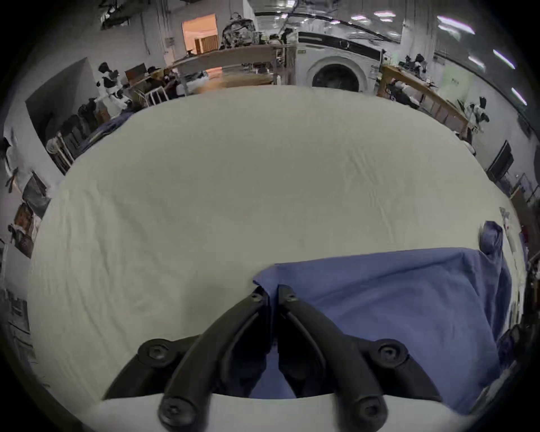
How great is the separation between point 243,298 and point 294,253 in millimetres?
64

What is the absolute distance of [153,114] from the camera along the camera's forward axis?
399 mm

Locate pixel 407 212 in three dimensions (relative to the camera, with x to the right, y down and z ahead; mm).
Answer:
(198, -6, 176)

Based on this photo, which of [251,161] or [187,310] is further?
[251,161]

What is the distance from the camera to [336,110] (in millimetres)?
340

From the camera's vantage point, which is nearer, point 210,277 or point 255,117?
point 210,277

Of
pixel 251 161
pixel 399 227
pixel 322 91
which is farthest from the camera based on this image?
pixel 322 91

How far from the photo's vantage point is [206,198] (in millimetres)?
188

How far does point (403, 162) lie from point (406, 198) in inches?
4.08

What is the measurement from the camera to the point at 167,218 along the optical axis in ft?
0.564

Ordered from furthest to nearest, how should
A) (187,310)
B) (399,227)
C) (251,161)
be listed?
(251,161)
(399,227)
(187,310)

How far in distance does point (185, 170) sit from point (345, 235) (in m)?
0.237

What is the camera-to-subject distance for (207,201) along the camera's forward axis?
18.5cm

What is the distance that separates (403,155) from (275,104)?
0.331 m

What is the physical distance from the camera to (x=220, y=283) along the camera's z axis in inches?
5.39

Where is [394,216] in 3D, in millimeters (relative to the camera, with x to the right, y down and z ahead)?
(167, 0, 173)

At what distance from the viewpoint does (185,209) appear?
179 mm

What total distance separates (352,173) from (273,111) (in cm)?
24.4

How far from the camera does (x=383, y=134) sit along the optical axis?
11.33 inches

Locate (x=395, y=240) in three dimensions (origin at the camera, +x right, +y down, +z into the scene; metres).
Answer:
(0.152, 0.029, 0.156)

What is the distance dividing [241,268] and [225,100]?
0.487 meters

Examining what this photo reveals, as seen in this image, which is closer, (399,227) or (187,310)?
(187,310)

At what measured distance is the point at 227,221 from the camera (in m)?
0.171
